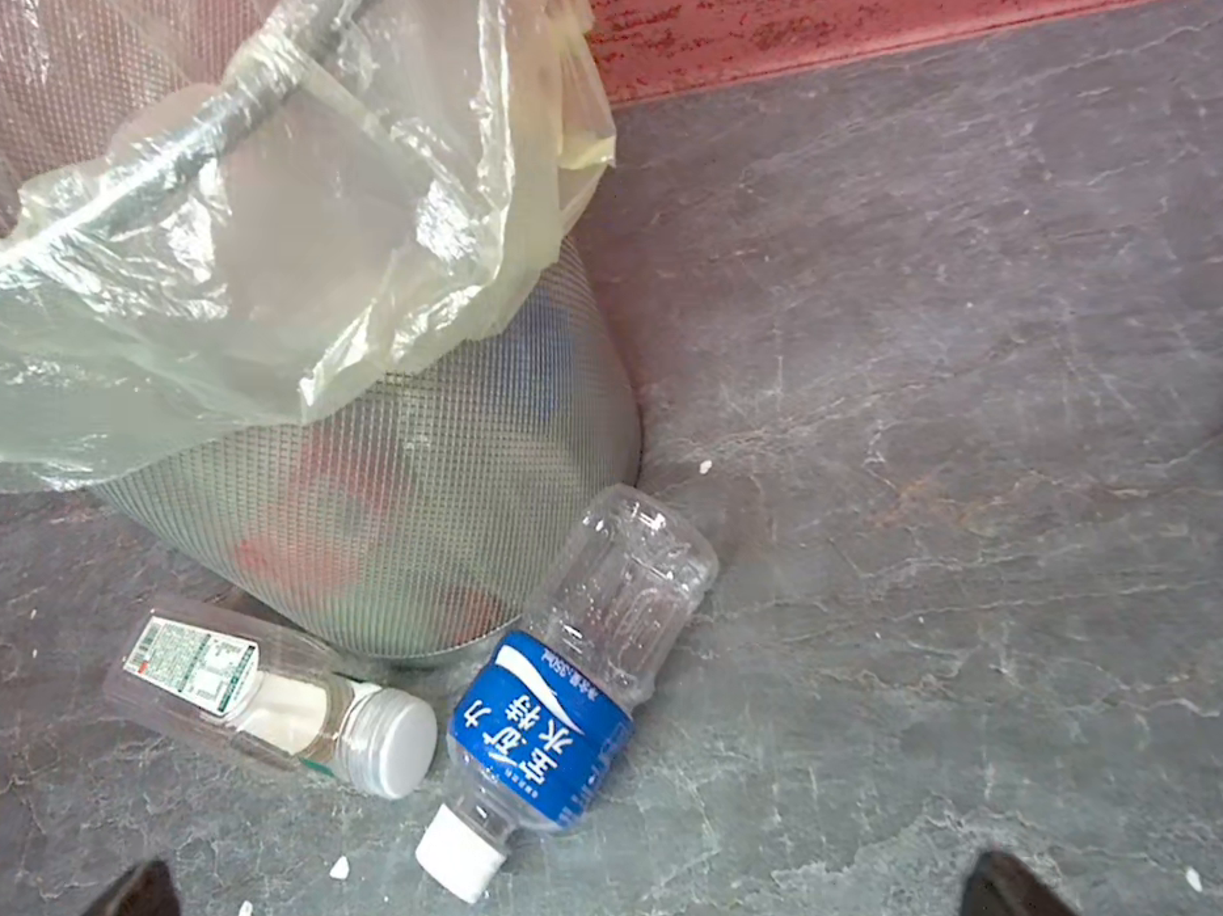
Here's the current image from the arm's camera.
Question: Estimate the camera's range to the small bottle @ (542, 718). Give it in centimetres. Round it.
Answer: 33 cm.

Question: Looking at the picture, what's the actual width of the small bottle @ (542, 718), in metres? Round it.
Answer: The small bottle @ (542, 718): about 0.06 m.

